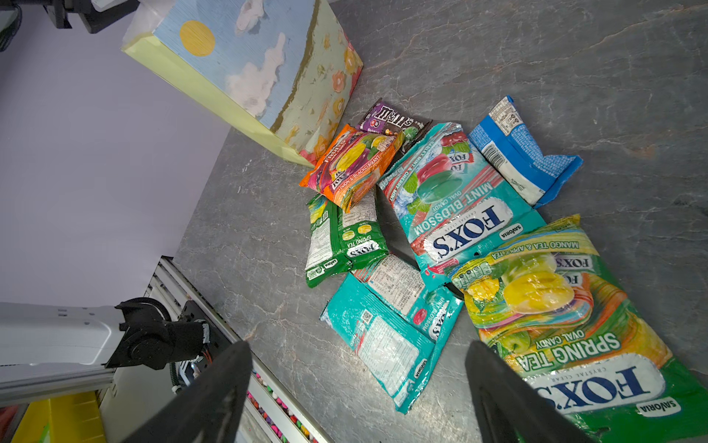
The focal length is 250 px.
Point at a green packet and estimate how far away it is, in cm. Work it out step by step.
Pixel: (347, 243)
Edges: (331, 201), (348, 270)
Size in pixels = √((348 - 331)² + (270 - 201)²) = 71 px
Actual size ≈ 9.7 cm
Distance = focal length · actual size / size in pixels = 250 · 9.7 / 71 = 34.2 cm
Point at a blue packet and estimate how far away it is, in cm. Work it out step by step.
Pixel: (537, 174)
Edges: (486, 116), (560, 187)
Size in pixels = √((560 - 486)² + (187 - 116)²) = 103 px
Actual size ≈ 11.0 cm
Distance = focal length · actual size / size in pixels = 250 · 11.0 / 103 = 26.7 cm
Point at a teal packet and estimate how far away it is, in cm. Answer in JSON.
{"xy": [389, 345], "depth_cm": 27.5}
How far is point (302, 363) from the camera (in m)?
0.360
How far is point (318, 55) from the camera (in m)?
0.366
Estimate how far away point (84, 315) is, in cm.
34.3
